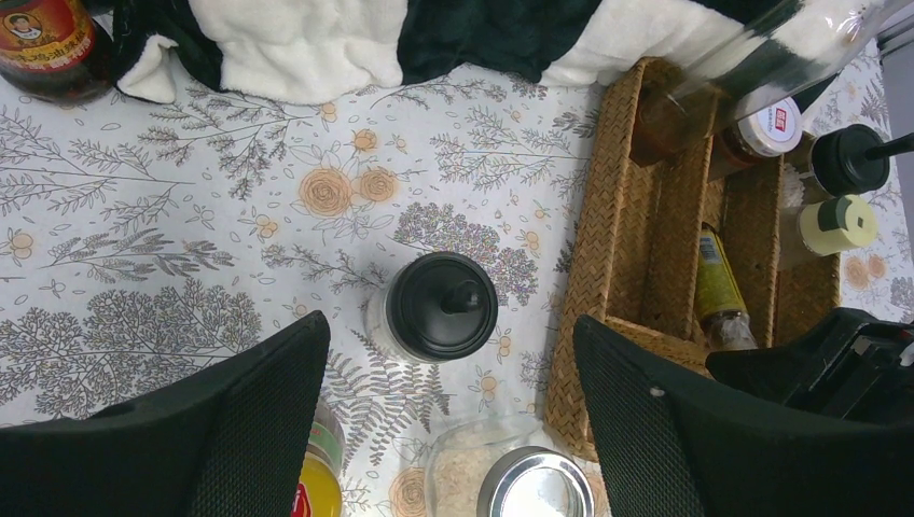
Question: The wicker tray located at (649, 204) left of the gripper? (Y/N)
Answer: N

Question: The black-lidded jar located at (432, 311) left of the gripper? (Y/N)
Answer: Y

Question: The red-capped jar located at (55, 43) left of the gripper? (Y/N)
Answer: Y

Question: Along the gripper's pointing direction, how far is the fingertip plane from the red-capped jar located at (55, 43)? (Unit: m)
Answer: 0.183 m.

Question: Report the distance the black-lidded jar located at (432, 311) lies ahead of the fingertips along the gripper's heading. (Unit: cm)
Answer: The black-lidded jar located at (432, 311): 6.0 cm.

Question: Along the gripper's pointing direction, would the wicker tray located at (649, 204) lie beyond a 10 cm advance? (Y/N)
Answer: Y

